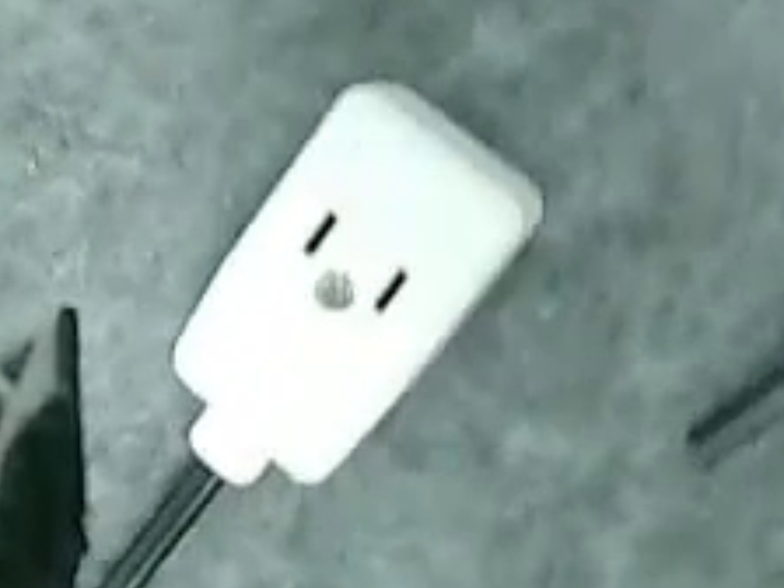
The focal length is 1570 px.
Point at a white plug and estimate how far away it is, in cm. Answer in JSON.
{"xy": [393, 222], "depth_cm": 21.0}
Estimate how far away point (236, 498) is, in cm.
23.5
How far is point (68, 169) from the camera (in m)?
0.25
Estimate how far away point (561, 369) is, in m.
0.23
